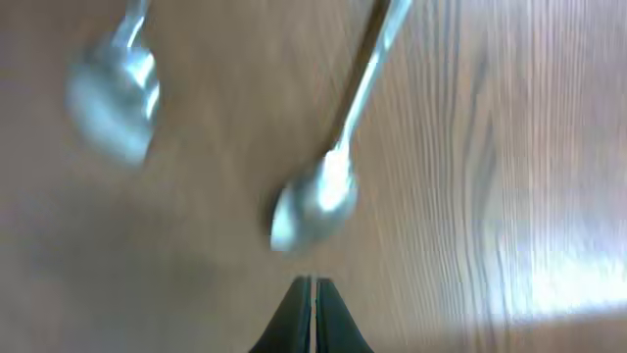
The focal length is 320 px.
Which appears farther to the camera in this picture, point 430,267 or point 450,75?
point 430,267

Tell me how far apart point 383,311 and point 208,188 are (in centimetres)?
13.2

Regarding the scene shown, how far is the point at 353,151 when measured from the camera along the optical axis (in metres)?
0.162

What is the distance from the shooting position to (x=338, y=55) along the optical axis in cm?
14.6

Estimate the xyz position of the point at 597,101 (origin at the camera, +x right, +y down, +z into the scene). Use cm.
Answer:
(14.0, -3.6, 15.4)

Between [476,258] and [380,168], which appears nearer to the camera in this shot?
[380,168]

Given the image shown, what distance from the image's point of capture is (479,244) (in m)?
0.183

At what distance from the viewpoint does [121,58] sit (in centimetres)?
14.6

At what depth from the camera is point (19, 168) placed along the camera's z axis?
16.6 centimetres

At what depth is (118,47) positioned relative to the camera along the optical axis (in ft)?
0.472

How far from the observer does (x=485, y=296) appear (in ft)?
0.643

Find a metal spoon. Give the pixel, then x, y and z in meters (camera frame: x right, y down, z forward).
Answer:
[313, 200], at (0.002, 0.014, 0.172)

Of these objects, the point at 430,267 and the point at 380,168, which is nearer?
the point at 380,168

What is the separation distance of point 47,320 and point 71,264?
5.1cm

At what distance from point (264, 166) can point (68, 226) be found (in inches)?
4.69

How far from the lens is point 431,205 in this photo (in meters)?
0.173

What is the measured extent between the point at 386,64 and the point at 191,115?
96mm

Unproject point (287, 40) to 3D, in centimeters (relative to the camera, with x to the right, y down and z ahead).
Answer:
(-1.0, -6.1, 14.3)
